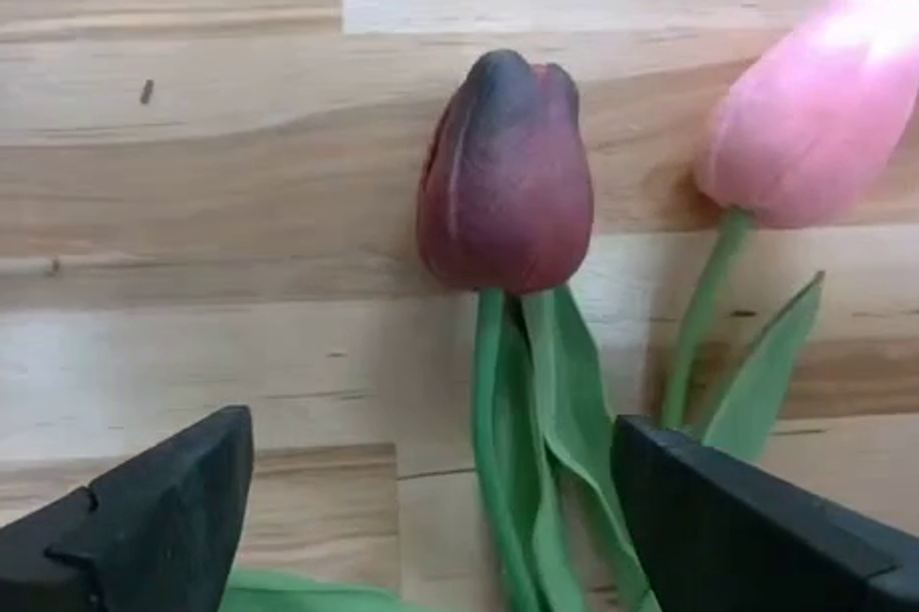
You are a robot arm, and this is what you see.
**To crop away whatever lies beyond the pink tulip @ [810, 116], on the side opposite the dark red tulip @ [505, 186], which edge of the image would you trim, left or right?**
right

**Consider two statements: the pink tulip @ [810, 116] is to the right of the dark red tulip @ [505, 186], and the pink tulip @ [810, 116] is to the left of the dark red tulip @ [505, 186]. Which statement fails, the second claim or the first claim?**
the second claim

